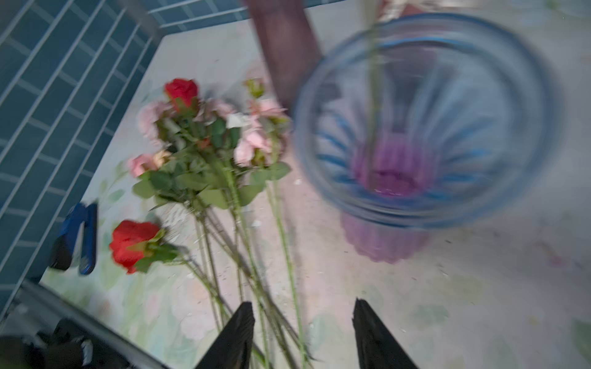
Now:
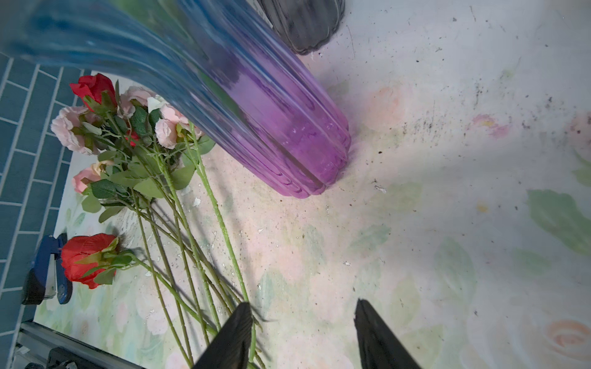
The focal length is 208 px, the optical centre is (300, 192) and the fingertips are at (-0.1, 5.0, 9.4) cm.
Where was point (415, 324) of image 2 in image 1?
out of view
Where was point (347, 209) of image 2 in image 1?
[410, 282]
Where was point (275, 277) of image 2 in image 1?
[329, 321]
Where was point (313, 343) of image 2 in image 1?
out of view
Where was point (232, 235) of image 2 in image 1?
[290, 268]
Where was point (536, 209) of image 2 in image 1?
[577, 336]
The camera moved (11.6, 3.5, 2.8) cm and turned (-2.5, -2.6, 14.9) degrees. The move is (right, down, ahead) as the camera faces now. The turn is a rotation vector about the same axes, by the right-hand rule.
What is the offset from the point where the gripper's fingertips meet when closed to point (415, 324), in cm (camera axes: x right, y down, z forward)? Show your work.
Same point in image 1: out of view, so can't triangulate
Depth ≈ 18.0 cm
Right of the camera ≈ 10.0 cm
Down from the camera ≈ 10.6 cm
From the fingertips = (right, down, depth) - fingertips = (10.0, 10.6, 18.0) - (-0.1, 5.0, 9.4) = (10.1, 5.6, 8.6) cm
If I closed now, would that point be between the fingertips? no
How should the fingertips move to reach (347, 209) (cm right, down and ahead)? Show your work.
Same point in image 1: (410, 282)
Lens distortion: small
Without the rotation = (410, 282) rotated by (2.5, 2.6, -14.9) degrees = (439, 241)
Parallax in x = 439 - 347 = 92 px
Pixels from centre = 439 - 300 = 139 px
Depth = (focal length * move right - pixels from centre * move ahead) / parallax = (208 * 11.6 - 139 * 2.8) / 92 = (2412.8 - 389.2) / 92 = 2023.6 / 92 = 22.0 cm
Right of the camera = (x - centre x) * depth / focal length = (347 - 300) * 22.0 / 208 = 5.0 cm
Down from the camera = (y - centre y) * depth / focal length = (209 - 192) * 22.0 / 208 = 1.8 cm
From the fingertips = (right, down, depth) - fingertips = (5.0, 1.8, 22.0) - (-0.1, 5.0, 9.4) = (5.1, -3.2, 12.6) cm
If I closed now, would that point be between the fingertips? no
